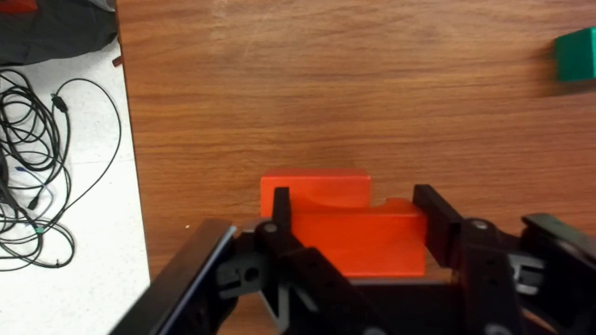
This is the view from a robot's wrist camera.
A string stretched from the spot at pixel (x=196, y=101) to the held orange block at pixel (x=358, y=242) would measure 0.165 metres.
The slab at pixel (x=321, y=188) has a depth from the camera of 0.168 metres.
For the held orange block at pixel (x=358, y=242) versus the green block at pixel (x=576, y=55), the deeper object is the green block.
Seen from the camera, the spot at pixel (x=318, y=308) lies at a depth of 0.078 metres.
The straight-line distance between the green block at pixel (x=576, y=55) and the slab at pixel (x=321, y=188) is 0.183 metres.
